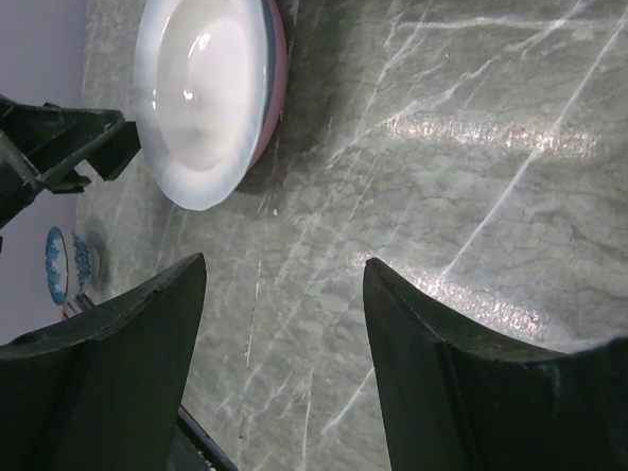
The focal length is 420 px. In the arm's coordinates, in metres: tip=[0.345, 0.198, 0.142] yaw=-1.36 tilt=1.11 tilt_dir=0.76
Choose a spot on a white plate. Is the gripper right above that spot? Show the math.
White plate: pixel (199, 70)
Spot straight below the gripper: (455, 245)
Gap right in the picture: about -0.229 m
Gap up in the picture: about 0.148 m
Picture right, in the arm's axes = (cos(yaw), sin(yaw)) = (cos(-1.36), sin(-1.36)) = (0.209, -0.978)
Picture up, in the arm's axes = (-sin(yaw), cos(yaw)) = (0.978, 0.209)
Move = gap right * picture right + gap up * picture up = -0.229 * (0.209, -0.978) + 0.148 * (0.978, 0.209) = (0.097, 0.255) m
New position = tip + move = (0.345, 0.198) + (0.097, 0.255) = (0.442, 0.453) m
Distance to move = sqrt(0.097^2 + 0.255^2) = 0.273 m
Lined up (within 0.02 m)? 0.273 >= 0.02, so no
